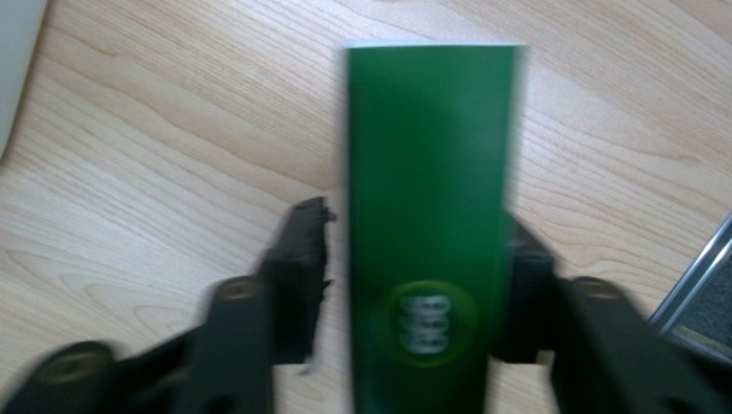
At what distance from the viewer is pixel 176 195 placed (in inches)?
7.99

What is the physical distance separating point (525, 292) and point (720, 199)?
0.21 metres

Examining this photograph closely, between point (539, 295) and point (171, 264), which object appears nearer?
point (539, 295)

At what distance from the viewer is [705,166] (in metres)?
0.20

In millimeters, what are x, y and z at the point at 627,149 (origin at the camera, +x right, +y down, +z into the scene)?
(142, -31, 201)

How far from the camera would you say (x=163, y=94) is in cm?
19.1

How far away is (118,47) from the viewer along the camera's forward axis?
0.19 meters

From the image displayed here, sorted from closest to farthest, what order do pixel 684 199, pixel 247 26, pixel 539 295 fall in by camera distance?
pixel 539 295
pixel 247 26
pixel 684 199

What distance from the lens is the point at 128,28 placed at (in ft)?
0.60

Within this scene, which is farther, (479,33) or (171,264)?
(171,264)

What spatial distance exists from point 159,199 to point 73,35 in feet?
0.29

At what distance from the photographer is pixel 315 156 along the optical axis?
199 millimetres

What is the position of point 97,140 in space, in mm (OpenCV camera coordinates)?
(-141, -35, 196)

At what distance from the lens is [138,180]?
20.1 centimetres

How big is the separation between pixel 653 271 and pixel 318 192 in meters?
0.20

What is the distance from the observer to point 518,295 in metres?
0.08

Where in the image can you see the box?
(427, 214)

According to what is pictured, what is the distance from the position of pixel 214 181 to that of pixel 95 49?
86 mm
